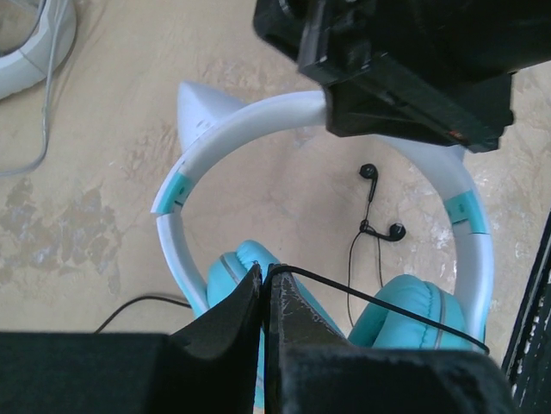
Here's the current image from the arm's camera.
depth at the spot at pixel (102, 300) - 0.38 m
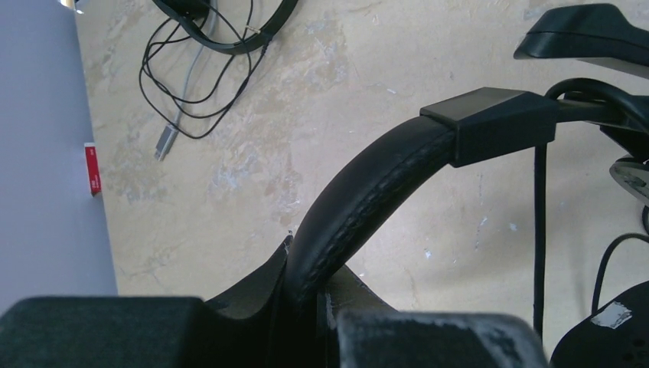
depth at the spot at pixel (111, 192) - 0.45 m
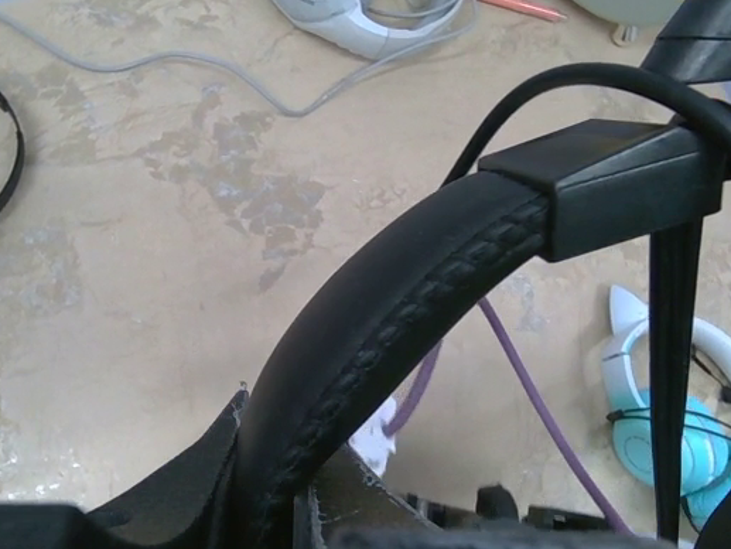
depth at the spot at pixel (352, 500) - 0.08 m
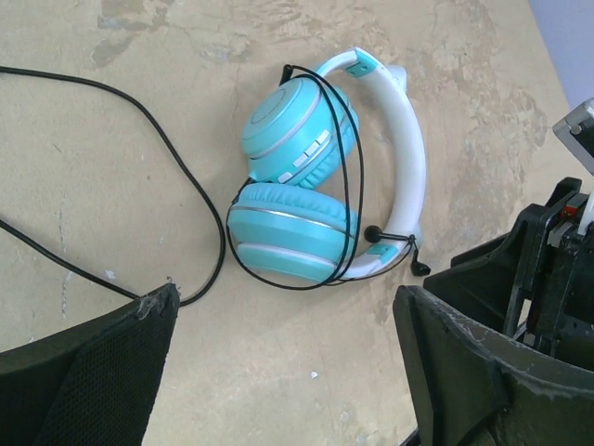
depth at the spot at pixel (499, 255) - 0.25 m
